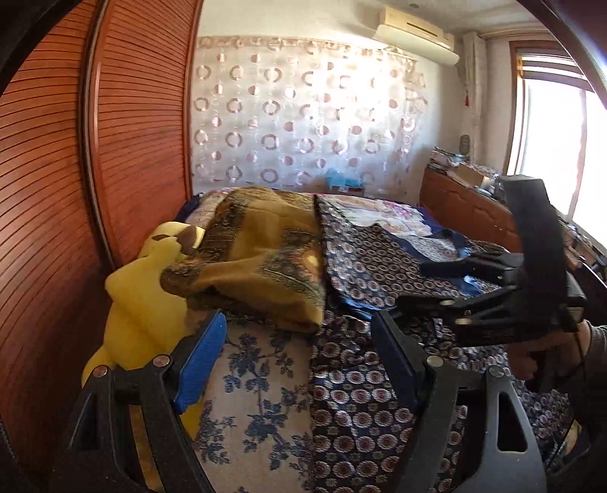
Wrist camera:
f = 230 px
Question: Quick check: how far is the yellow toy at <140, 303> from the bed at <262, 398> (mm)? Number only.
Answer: 246

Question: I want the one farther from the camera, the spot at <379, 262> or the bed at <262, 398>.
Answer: spot at <379, 262>

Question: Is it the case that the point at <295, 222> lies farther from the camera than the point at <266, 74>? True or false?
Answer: false

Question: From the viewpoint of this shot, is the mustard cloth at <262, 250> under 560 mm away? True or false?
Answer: true

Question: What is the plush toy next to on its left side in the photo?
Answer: It is next to a reddish-brown slatted wooden door.

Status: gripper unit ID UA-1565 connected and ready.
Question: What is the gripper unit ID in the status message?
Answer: The gripper unit ID is UA-1565.

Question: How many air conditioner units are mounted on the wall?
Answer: There is one air conditioner unit on the wall.

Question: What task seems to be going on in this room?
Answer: Someone seems to be handling or tidying the cloths on a bed with hand-held grippers.

